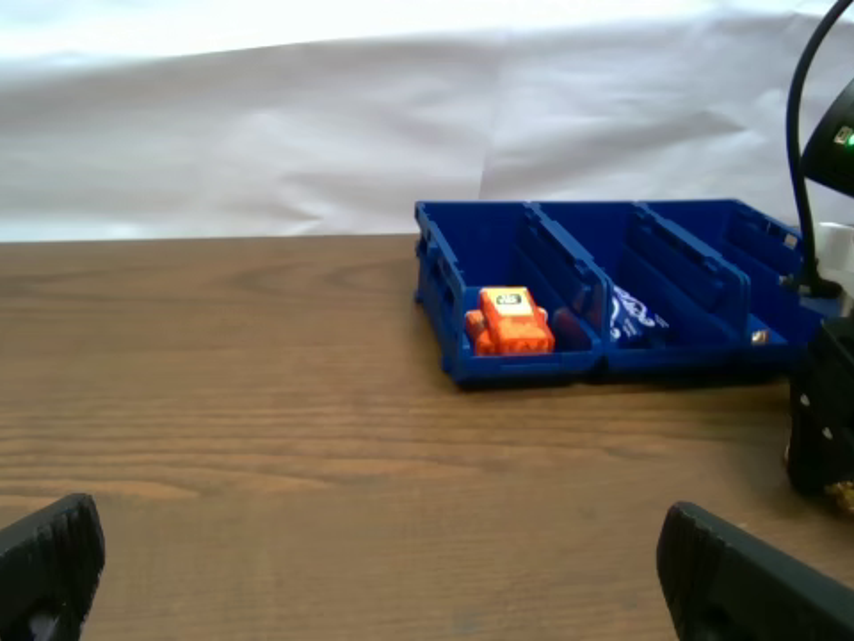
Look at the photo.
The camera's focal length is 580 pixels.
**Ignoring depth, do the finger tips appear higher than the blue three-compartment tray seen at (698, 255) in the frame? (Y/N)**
N

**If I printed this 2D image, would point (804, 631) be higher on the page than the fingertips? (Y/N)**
N

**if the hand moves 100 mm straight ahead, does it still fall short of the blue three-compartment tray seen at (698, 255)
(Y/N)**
Y

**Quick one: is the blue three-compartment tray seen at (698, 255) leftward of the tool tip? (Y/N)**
N

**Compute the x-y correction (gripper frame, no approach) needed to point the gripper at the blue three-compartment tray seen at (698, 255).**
right 219 mm / down 69 mm

